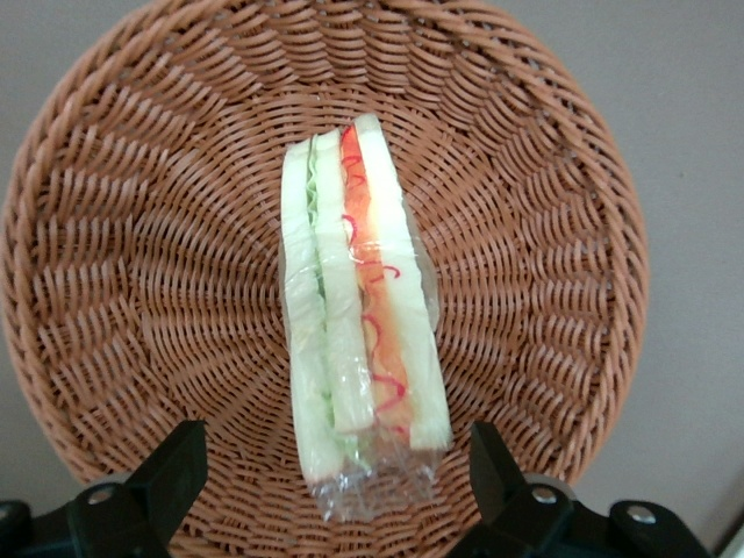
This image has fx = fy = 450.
<question>Sliding the basket at <128, 233> straight sideways out of the frame, which way is the shorter trip, right or left?</question>
<answer>Left.</answer>
<question>Say the basket at <128, 233> is blown leftward. Does it drift toward the middle or the edge of the image?</question>
<answer>The edge.</answer>
